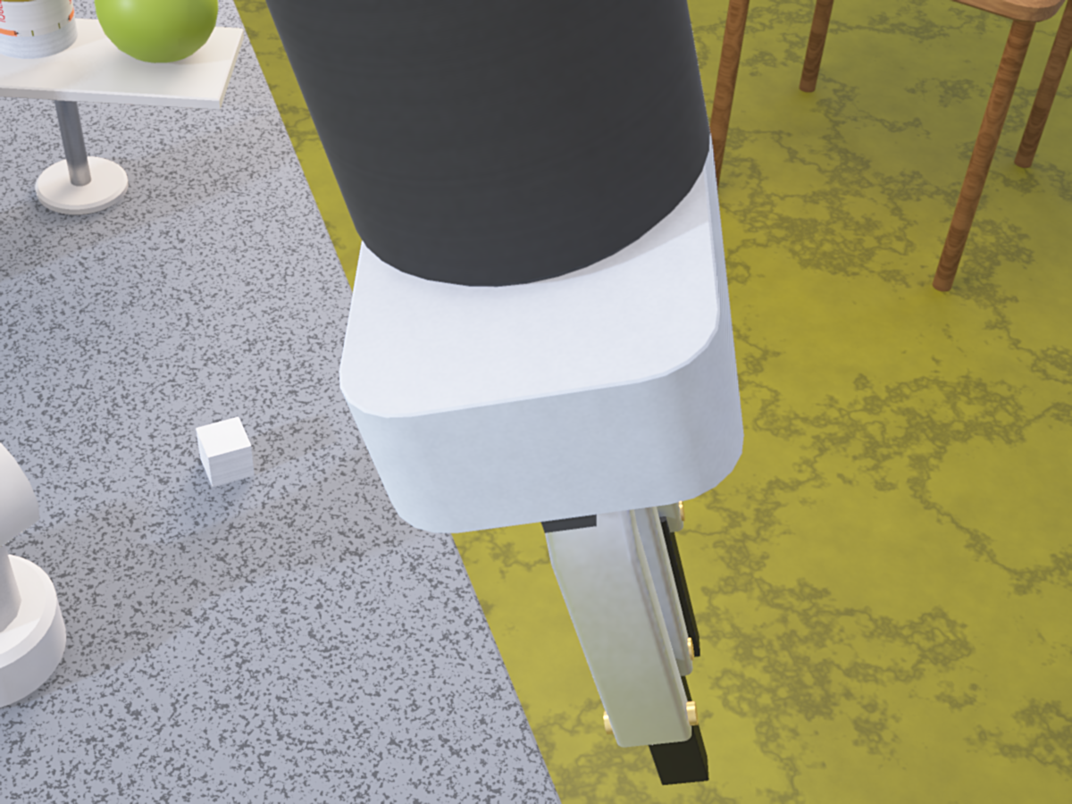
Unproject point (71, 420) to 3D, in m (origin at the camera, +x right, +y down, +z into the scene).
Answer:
(-0.256, 0.010, 0.809)

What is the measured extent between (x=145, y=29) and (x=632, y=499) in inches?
28.05

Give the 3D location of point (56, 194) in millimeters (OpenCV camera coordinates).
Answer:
(-308, -133, 943)

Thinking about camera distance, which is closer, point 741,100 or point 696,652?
point 696,652

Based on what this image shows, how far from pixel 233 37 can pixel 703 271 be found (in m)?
0.761

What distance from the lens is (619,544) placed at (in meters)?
0.241

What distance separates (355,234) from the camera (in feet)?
7.041

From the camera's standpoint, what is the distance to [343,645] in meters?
0.709

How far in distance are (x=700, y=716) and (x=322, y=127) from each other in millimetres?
1427

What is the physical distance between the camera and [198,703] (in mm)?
681

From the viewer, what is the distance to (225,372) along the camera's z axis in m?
0.843

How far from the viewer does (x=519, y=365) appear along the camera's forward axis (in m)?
0.206

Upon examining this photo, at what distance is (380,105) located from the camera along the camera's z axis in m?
0.197

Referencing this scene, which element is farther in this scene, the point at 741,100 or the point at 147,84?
the point at 741,100

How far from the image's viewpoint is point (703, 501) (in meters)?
1.799

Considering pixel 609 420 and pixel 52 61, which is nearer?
pixel 609 420

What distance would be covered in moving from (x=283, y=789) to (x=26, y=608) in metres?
0.145
